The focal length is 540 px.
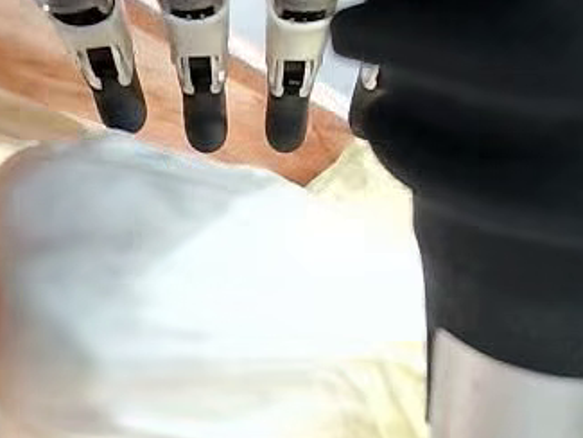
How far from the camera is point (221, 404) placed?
12.8 cm

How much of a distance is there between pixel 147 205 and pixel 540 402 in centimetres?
9.1

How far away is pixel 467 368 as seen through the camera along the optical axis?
7.4cm

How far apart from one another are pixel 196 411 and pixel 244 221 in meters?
0.049

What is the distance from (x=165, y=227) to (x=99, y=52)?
0.165 ft

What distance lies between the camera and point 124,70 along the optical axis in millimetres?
152

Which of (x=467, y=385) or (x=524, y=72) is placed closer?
(x=524, y=72)

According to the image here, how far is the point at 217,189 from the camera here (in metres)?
0.140

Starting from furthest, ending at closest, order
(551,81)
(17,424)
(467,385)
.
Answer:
1. (17,424)
2. (467,385)
3. (551,81)

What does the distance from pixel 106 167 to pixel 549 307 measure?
97mm

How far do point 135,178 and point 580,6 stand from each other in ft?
0.328

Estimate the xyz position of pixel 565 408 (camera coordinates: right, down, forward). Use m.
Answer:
(0.035, 0.024, 0.070)

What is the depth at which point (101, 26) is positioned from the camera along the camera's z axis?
13.3cm

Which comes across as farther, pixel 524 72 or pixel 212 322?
pixel 212 322

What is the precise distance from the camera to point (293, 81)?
0.161m

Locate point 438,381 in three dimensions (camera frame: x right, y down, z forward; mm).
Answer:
(22, 25, 81)

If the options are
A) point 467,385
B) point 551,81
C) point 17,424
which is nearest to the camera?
point 551,81

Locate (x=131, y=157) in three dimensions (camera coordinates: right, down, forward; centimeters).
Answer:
(-3.8, -1.5, 13.0)

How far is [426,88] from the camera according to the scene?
0.061m

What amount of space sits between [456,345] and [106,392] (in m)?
0.072

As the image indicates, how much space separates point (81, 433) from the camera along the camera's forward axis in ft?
0.360

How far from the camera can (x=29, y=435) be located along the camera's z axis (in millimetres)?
112
